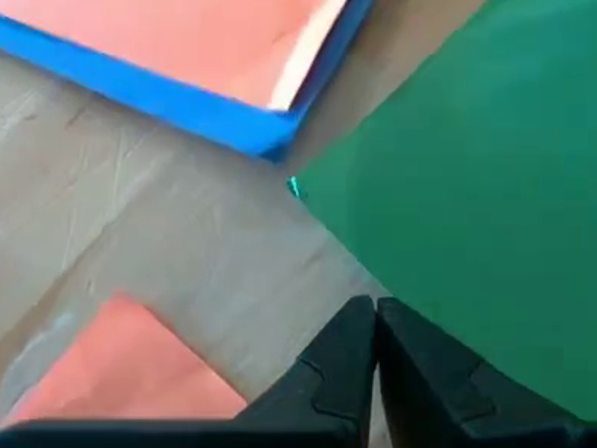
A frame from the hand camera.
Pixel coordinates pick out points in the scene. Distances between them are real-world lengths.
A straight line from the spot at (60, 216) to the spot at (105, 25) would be 2.2 inches long.
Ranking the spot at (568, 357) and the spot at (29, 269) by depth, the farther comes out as the spot at (29, 269).
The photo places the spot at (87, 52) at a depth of 5.7 inches.
